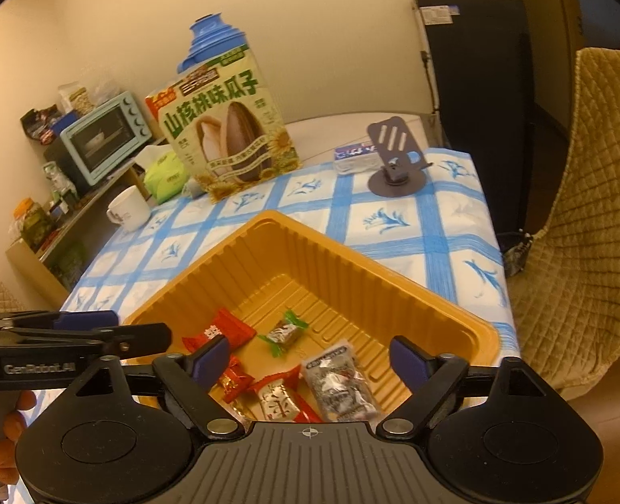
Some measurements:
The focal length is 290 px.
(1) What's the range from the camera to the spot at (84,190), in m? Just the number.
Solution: 1.026
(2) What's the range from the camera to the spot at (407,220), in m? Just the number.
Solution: 0.351
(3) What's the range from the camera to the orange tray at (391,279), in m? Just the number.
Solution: 0.211
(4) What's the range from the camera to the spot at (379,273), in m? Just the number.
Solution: 0.219
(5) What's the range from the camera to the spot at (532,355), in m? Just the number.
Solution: 0.448
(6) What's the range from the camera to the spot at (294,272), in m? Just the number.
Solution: 0.328
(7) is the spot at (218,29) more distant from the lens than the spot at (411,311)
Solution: Yes.
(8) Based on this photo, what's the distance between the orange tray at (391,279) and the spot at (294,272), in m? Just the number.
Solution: 0.139
